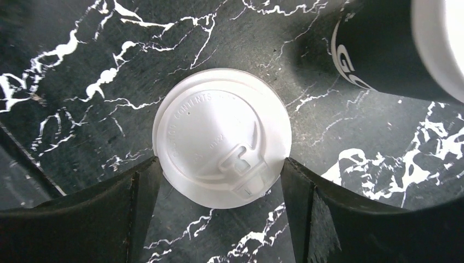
Tell me if the white lid @ <221, 137> would slide into a 20 centimeters opening without touching the sides. (yes/no) -> yes
The black cup @ <371, 55> and the white lid @ <221, 137>: which is further from the camera? Tell me briefly. -> Probably the white lid.
